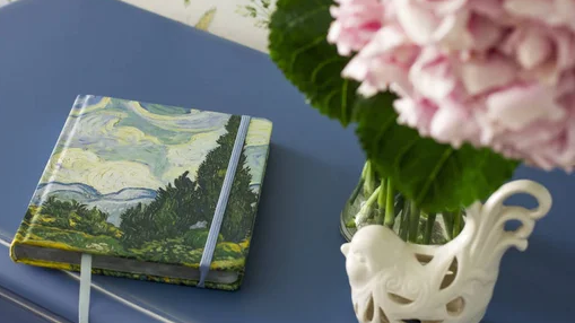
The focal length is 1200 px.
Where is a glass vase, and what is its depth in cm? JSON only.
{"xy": [395, 214], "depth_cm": 74.6}
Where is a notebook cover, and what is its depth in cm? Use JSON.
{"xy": [146, 186], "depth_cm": 82.1}
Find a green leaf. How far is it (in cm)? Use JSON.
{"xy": [312, 34], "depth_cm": 60.5}
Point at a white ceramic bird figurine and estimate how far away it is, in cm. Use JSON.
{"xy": [436, 273], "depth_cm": 70.4}
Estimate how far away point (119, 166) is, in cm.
83.8
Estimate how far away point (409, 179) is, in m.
0.604
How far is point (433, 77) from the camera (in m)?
0.527
